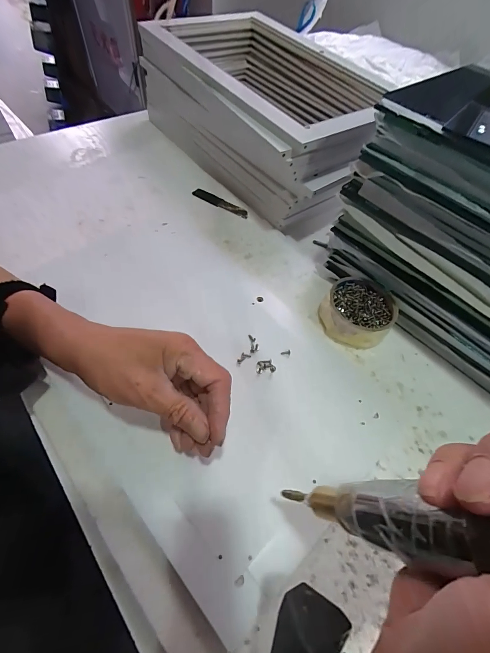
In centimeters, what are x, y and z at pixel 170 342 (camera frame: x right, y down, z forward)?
(-5.9, 1.3, 24.6)

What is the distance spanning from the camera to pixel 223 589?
0.235 meters

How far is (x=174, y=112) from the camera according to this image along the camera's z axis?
1.904ft

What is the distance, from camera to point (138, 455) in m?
0.282

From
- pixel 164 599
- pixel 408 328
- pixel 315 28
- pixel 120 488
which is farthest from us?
pixel 315 28

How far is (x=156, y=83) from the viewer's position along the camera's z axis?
22.53 inches

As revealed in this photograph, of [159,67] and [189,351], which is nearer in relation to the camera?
[189,351]

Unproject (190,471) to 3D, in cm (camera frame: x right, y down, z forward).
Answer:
(-4.9, 13.1, 27.8)

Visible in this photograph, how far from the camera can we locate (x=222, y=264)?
43.0cm

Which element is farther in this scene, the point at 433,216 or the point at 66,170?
the point at 66,170

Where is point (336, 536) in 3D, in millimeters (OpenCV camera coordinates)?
(80, 185, 270)

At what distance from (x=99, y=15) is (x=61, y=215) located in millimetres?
1671

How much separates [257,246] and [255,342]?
6.97 inches

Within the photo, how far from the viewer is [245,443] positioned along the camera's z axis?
291 millimetres

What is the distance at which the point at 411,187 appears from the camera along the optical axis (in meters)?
0.311

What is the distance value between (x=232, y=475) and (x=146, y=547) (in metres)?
0.086

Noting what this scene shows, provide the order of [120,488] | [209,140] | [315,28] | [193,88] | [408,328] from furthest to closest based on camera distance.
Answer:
1. [315,28]
2. [209,140]
3. [193,88]
4. [408,328]
5. [120,488]

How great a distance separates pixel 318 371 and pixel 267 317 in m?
0.089

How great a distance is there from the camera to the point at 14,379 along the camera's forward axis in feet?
0.937

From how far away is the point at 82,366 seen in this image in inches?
9.35

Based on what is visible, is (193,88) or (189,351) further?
(193,88)

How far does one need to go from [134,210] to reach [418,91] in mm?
395

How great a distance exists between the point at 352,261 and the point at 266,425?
245 mm
